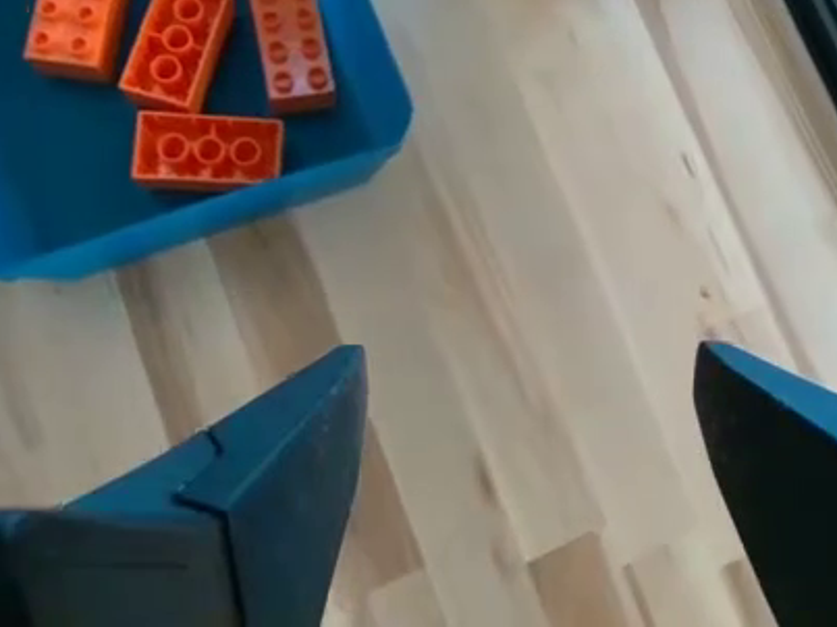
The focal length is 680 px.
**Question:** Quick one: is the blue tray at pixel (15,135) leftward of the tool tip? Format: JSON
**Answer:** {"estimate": true}

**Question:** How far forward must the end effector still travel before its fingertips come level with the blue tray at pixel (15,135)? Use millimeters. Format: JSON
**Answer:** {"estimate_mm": 221}

